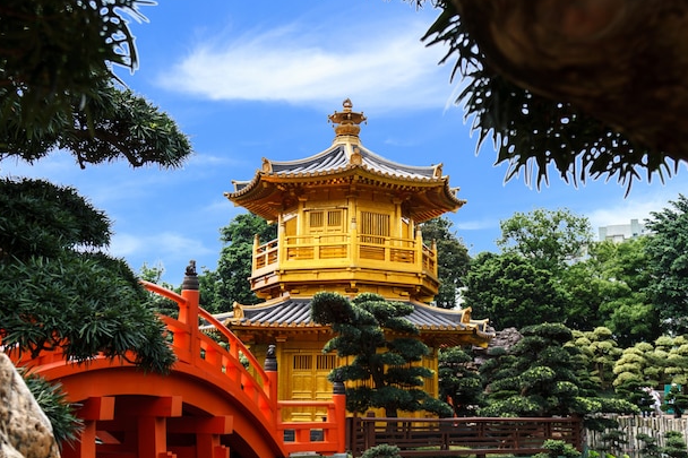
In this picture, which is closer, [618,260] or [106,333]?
[106,333]

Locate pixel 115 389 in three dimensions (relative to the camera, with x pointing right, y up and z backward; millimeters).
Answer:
(-2690, -1896, -9122)

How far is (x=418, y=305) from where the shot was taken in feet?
62.3

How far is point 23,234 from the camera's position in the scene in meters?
6.65

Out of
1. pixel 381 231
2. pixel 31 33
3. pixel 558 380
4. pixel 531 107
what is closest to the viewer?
pixel 31 33

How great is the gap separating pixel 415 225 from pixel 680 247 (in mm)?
17347

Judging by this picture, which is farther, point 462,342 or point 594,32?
point 462,342

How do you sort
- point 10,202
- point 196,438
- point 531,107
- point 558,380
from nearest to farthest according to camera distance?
point 531,107
point 10,202
point 196,438
point 558,380

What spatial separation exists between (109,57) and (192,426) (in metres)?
9.61

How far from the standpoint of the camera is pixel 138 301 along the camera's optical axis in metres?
6.51

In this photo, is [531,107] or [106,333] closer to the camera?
[531,107]

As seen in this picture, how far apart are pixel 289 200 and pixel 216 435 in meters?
8.96

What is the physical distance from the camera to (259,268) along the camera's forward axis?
66.7ft

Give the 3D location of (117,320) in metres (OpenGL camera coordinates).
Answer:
(-1.77, -0.72, -6.04)

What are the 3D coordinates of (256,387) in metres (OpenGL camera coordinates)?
(-1.38, -2.50, -12.19)

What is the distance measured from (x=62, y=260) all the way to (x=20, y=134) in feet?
5.51

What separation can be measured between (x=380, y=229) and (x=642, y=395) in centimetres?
894

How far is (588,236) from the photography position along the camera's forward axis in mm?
38656

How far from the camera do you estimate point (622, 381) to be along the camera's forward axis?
2637cm

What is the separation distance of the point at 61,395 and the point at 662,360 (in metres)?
24.9

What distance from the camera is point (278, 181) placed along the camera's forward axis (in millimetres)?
18424

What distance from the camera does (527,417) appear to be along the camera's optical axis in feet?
51.4

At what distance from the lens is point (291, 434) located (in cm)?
1742
